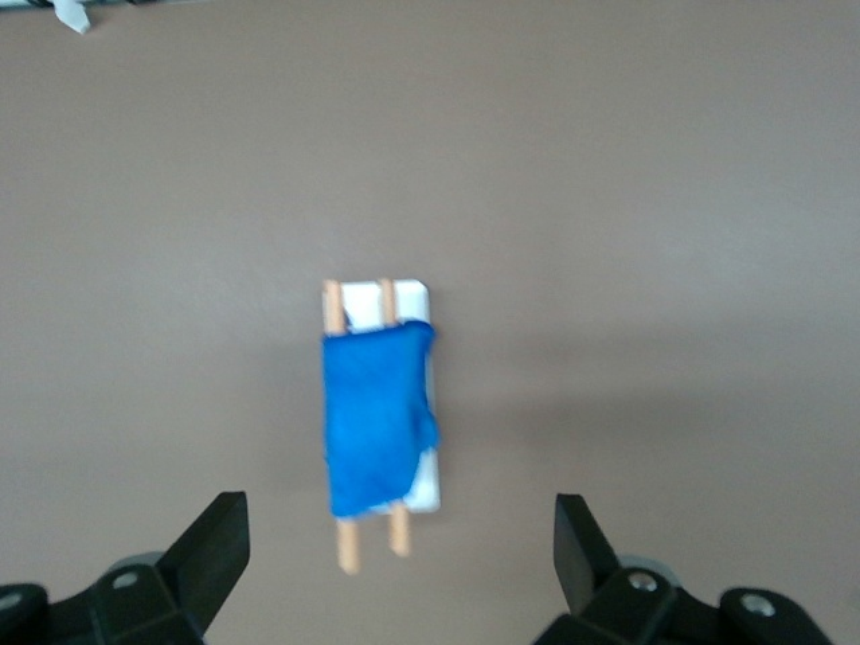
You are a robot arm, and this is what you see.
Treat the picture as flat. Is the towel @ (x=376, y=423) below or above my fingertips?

above

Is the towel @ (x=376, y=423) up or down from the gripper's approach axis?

down

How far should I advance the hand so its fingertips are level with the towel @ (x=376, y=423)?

271 millimetres

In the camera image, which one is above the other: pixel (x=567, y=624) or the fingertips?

the fingertips

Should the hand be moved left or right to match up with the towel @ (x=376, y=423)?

left

